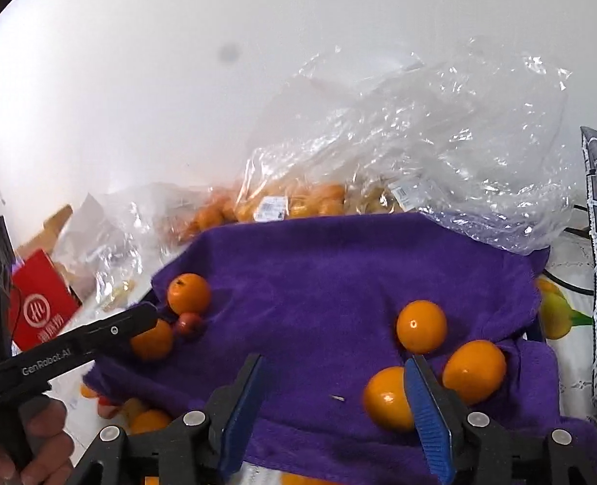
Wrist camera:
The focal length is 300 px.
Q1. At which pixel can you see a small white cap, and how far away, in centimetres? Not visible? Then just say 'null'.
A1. null

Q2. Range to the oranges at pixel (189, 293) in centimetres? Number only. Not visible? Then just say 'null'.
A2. 25.6

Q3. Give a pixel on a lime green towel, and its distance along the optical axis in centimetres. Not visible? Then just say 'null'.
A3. null

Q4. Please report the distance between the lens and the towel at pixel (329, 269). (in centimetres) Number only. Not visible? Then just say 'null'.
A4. 27.1

